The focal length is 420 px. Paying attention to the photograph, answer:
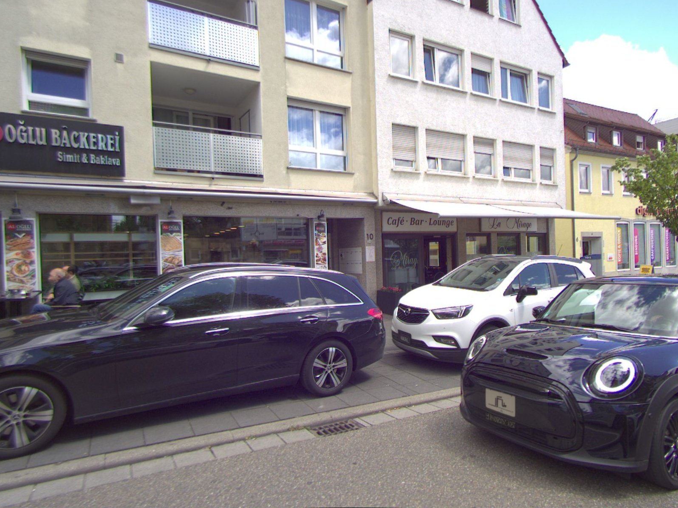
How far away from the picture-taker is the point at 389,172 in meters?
12.0

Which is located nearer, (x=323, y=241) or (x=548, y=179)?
(x=323, y=241)

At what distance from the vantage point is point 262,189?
404 inches

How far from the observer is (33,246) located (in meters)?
8.29

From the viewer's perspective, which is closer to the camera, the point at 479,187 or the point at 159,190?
the point at 159,190

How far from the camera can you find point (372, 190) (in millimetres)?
11921

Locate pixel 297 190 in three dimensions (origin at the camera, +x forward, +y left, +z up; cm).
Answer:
(1079, 105, 157)

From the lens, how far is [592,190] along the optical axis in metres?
23.2

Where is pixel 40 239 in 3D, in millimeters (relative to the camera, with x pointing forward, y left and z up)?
(8855, 6137, 294)

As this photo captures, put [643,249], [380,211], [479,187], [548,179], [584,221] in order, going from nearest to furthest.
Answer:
[380,211] → [479,187] → [548,179] → [584,221] → [643,249]

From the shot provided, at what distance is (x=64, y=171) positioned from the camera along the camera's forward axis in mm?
8454

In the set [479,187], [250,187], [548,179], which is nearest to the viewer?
[250,187]

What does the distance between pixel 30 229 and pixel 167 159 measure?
2865 mm

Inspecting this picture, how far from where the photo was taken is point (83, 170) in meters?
8.64

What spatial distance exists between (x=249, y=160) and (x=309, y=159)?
184 cm

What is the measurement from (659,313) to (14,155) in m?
10.4

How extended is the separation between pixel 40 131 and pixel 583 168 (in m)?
24.6

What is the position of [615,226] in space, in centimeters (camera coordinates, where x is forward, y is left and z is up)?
(2420, -1648, 159)

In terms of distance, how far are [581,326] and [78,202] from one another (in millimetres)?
9035

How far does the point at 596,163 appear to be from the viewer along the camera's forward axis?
23341mm

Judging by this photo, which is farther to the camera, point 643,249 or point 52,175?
point 643,249

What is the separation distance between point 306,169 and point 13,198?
20.1 ft

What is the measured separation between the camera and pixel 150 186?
8.96m
